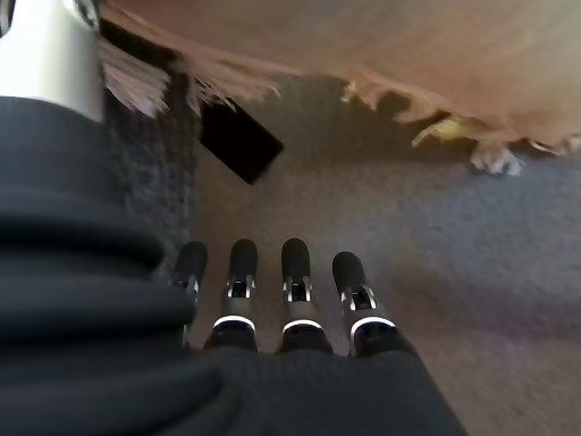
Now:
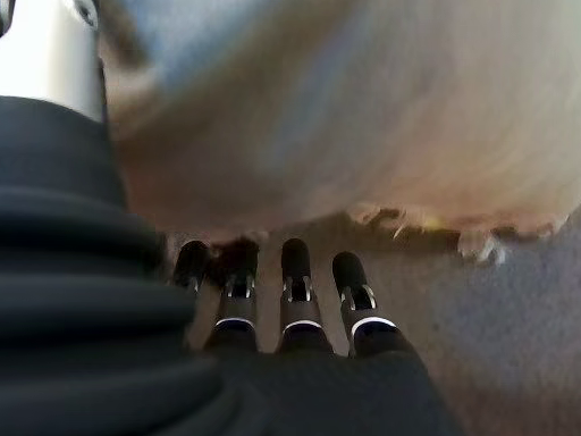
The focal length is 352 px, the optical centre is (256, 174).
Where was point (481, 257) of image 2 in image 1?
[494, 167]
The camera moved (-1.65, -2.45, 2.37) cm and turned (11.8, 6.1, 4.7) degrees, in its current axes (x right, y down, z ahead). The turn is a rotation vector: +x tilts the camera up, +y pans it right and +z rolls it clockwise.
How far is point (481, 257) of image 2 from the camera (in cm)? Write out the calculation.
Same point in image 1: (494, 167)
Lens distortion: too large to triangulate
Estimated depth ≈ 33.8 cm
